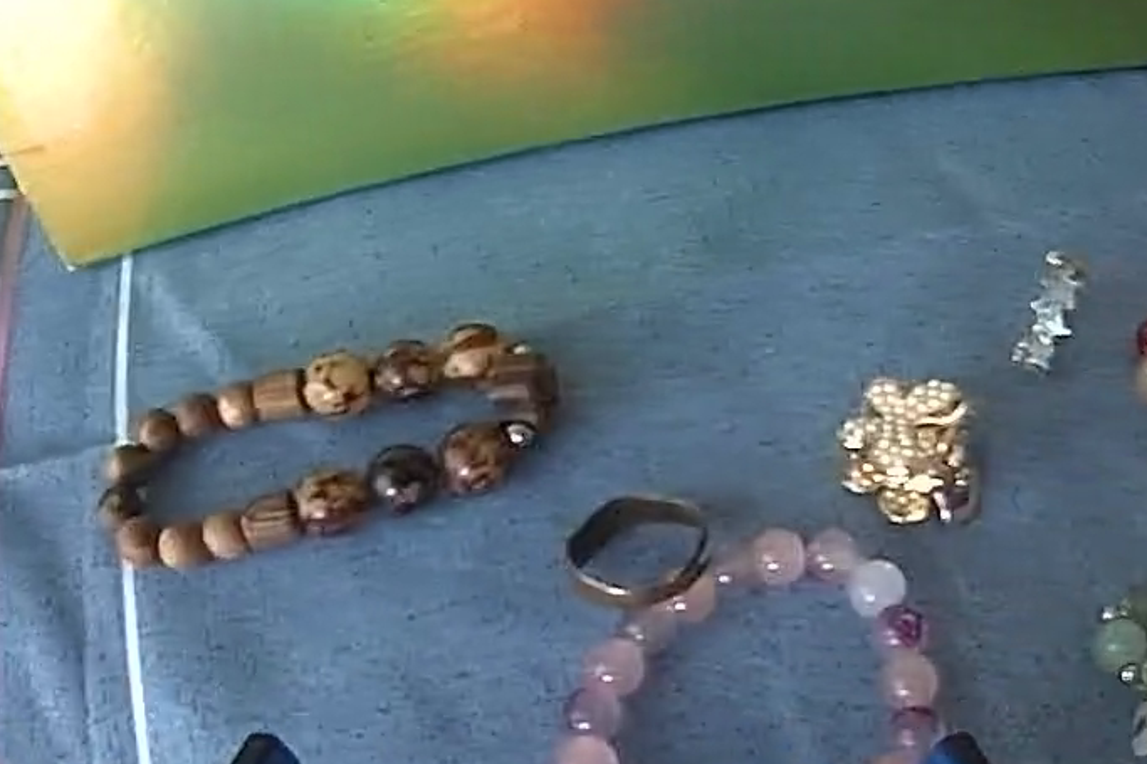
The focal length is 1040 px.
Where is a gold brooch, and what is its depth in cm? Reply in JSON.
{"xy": [907, 439], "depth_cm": 14.8}
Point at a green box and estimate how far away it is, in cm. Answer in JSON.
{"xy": [291, 37], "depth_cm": 16.4}
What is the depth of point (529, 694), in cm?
14.4
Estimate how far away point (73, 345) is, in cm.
18.6
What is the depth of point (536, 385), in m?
0.16
